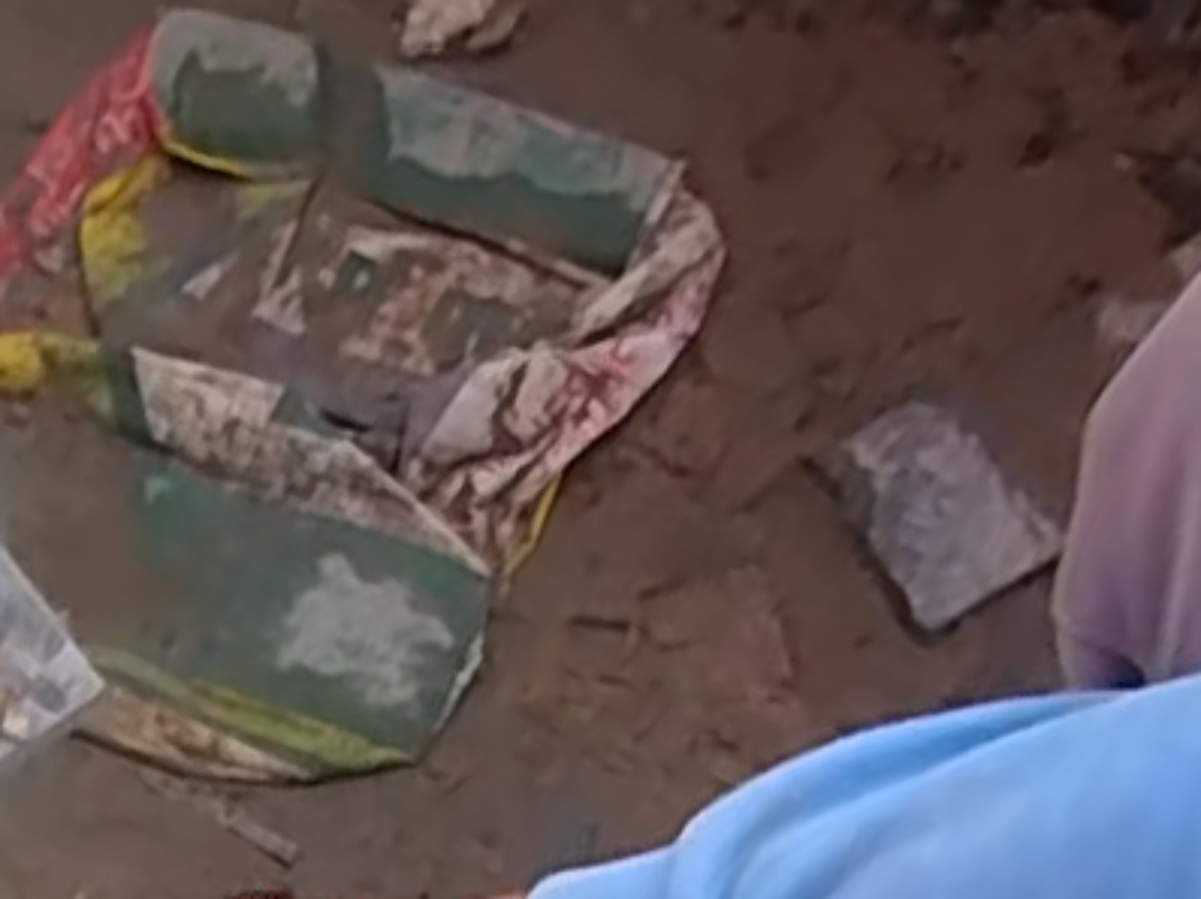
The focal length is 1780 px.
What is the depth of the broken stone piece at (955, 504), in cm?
81.9
